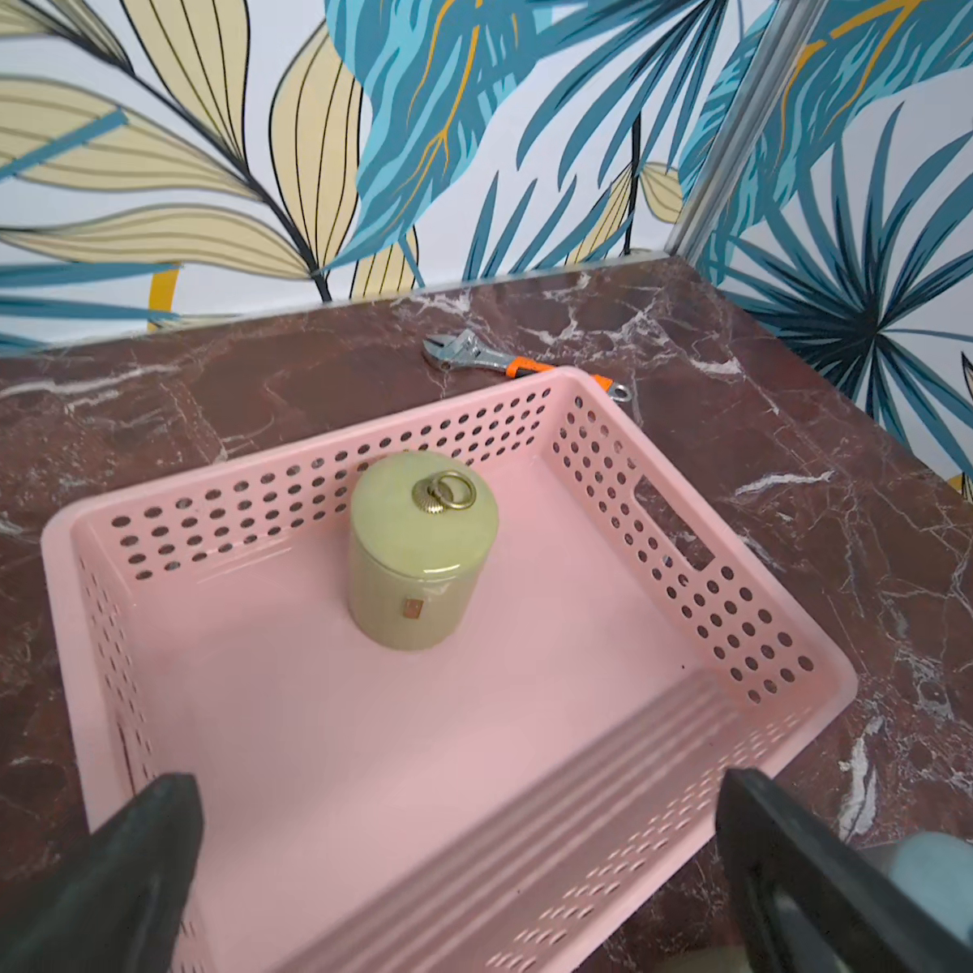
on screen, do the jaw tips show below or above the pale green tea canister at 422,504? below
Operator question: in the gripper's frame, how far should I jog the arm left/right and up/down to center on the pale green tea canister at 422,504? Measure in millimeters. 17 mm to the left, 49 mm down
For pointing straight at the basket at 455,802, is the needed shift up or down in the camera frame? down
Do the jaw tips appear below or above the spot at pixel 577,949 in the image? above
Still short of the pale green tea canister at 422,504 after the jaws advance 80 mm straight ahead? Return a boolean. true
